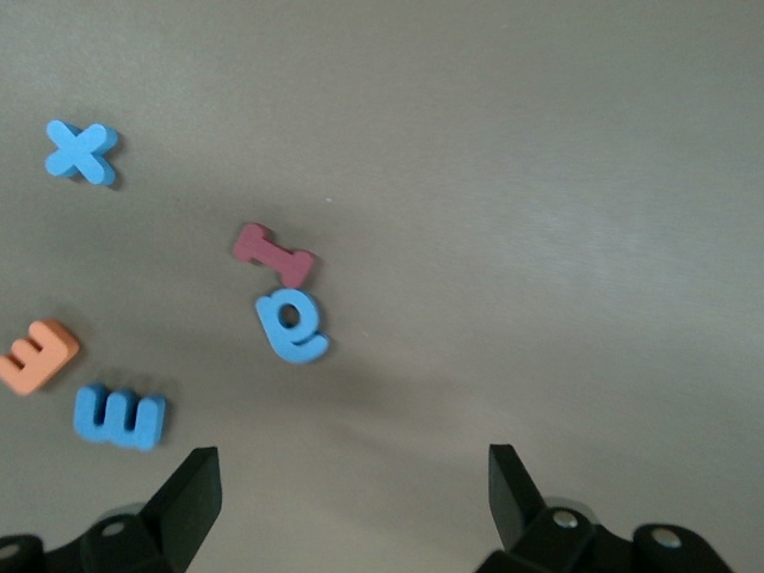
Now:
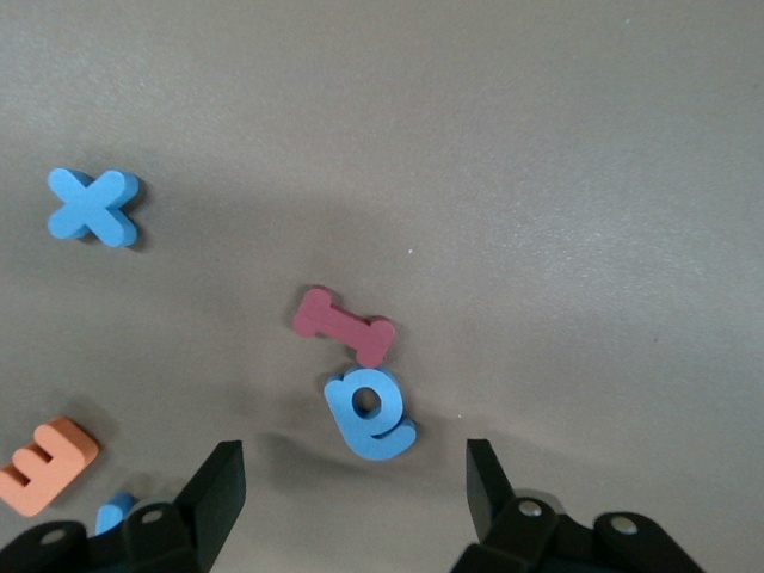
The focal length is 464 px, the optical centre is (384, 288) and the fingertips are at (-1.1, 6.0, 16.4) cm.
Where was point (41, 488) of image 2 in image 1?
[33, 372]
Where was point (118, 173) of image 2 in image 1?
[101, 127]
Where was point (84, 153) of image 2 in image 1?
[75, 110]
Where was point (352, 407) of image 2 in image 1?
[277, 319]
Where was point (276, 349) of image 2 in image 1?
[220, 271]
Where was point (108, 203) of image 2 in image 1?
[92, 150]
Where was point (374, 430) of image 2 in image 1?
[293, 338]
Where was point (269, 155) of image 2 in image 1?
[220, 119]
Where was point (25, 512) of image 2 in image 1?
[20, 391]
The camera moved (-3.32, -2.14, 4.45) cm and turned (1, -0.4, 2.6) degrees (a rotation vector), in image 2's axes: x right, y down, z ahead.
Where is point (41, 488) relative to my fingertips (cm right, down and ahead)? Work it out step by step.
In image 1: (33, 372)
Lens distortion: small
Corrected for the turn = (33, 372) rotated by (-1, 0.4, -2.6) degrees = (41, 396)
Shift in y = 396 − 488 = -92 px
Pixels from centre = 396 − 288 = 108 px
Depth = (focal length × move down − pixels from centre × move ahead) ÷ shift = (464 × (-2.14) − 108 × 4.45) ÷ (-92) = (-992.96 − 480.6) ÷ (-92) = -1473.56 ÷ (-92) = 16.0 cm
Right of the camera ≈ -12.0 cm
Down from the camera ≈ 7.0 cm
From the fingertips = (right, down, depth) − fingertips = (-12.0, 7.0, 16.0) − (-1.1, 6.0, 16.4) = (-10.9, 1.0, -0.4) cm
Between the fingers? no
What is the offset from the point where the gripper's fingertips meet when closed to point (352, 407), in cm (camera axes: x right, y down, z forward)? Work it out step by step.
In image 1: (277, 319)
Lens distortion: small
Corrected for the turn = (277, 319) rotated by (-1, 0.4, -2.6) degrees = (282, 332)
Shift in y = 332 − 407 = -75 px
Pixels from centre = 332 − 288 = 44 px
Depth = (focal length × move down − pixels from centre × move ahead) ÷ shift = (464 × (-2.14) − 44 × 4.45) ÷ (-75) = (-992.96 − 195.8) ÷ (-75) = -1188.76 ÷ (-75) = 15.9 cm
Right of the camera = (x − centre x) × depth ÷ focal length = (352 − 384) × 15.9 ÷ 464 = -1.1 cm
Down from the camera = (y − centre y) × depth ÷ focal length = (407 − 288) × 15.9 ÷ 464 = 4.1 cm
From the fingertips = (right, down, depth) − fingertips = (-1.1, 4.1, 15.9) − (-1.1, 6.0, 16.4) = (0.0, -1.9, -0.5) cm
Between the fingers? no
